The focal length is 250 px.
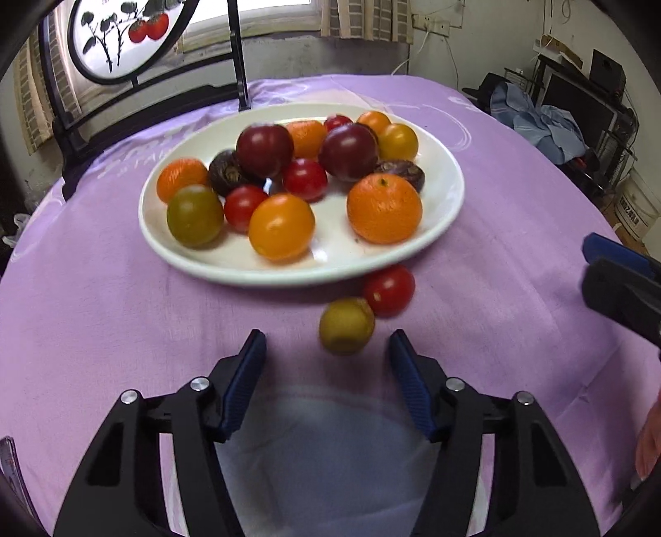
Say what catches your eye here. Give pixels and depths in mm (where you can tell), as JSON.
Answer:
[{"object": "red cherry tomato", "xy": [389, 290], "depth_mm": 120}, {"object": "purple cloth", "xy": [103, 314]}]

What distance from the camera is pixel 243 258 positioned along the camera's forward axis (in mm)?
146

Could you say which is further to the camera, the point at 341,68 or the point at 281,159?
the point at 341,68

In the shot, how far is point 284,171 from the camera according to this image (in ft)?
0.527

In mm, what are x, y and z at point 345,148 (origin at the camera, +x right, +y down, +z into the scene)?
(12, -80, 151)

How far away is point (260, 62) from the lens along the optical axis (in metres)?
0.691

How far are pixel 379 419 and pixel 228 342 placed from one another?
8.5cm

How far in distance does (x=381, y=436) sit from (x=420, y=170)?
17.0 cm

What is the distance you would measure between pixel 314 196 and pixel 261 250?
0.065 meters

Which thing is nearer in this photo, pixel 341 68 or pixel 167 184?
pixel 167 184

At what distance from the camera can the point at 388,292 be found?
4.73 inches

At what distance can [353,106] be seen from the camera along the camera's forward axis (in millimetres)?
247

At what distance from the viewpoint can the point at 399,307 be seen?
12.4 centimetres

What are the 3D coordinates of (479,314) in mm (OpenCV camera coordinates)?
(92, 25, 132)

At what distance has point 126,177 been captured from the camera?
227 millimetres

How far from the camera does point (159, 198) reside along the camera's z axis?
16.1cm

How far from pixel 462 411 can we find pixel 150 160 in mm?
368

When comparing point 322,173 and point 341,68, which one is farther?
point 341,68
